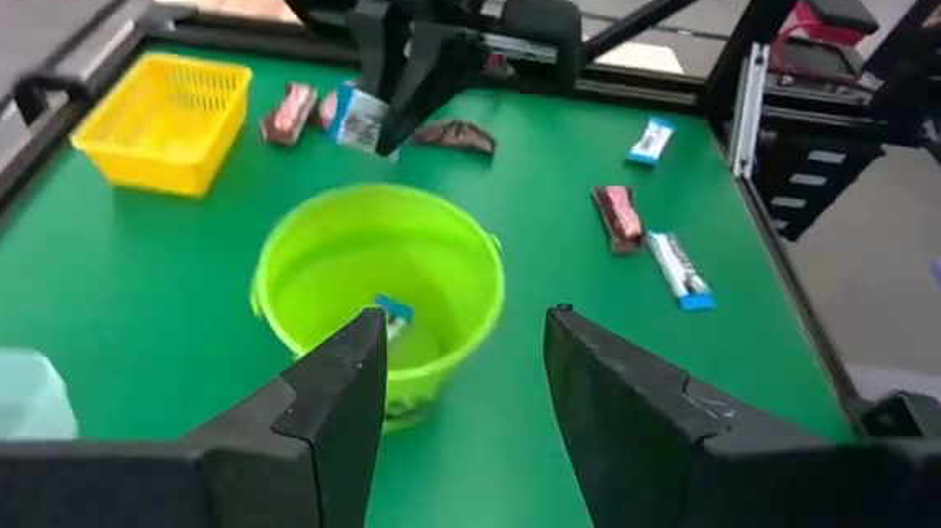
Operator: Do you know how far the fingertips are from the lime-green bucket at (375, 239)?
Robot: about 290mm
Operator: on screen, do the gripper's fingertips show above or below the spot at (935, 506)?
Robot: above
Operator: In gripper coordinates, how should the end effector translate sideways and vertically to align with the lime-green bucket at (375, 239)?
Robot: 43mm left, 81mm down
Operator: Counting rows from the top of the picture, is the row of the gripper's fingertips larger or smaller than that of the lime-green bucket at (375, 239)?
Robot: larger
